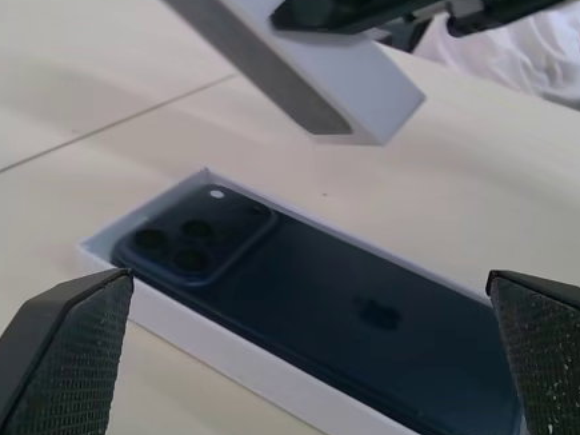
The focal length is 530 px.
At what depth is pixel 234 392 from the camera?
17.8cm

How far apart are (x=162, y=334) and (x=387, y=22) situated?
0.137m

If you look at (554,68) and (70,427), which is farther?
(554,68)

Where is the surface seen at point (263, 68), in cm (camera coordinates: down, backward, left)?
(-5.9, -21.0, 1.1)

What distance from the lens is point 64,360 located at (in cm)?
6.9

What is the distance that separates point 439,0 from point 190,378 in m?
0.157

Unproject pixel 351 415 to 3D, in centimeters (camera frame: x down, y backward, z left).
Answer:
(6.1, -16.1, -1.9)

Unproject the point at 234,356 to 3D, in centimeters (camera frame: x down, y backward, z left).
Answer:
(4.7, -17.5, 1.9)

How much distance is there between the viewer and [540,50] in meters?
0.981

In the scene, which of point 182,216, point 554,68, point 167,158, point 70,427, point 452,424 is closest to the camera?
point 70,427

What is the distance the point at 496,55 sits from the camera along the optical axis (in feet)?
3.224

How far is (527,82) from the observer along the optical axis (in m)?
0.986

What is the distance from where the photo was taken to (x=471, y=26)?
0.653 ft

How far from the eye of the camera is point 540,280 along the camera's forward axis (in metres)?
0.094

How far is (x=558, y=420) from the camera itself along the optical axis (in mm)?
79

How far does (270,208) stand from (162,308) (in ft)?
0.252

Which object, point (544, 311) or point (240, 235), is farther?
point (240, 235)

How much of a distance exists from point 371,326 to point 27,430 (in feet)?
0.468

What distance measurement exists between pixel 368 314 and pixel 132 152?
17.5 centimetres

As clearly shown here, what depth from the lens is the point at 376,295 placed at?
203mm

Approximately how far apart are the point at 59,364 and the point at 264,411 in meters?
0.118

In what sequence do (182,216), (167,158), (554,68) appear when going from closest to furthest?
1. (182,216)
2. (167,158)
3. (554,68)

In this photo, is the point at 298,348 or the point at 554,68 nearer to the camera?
the point at 298,348
